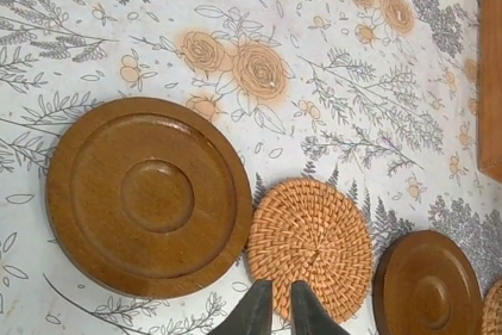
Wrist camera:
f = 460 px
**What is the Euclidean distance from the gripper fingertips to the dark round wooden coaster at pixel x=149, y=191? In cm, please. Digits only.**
12.7

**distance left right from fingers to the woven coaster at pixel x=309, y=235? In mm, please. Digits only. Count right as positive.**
16

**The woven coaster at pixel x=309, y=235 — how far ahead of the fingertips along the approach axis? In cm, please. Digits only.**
10.8

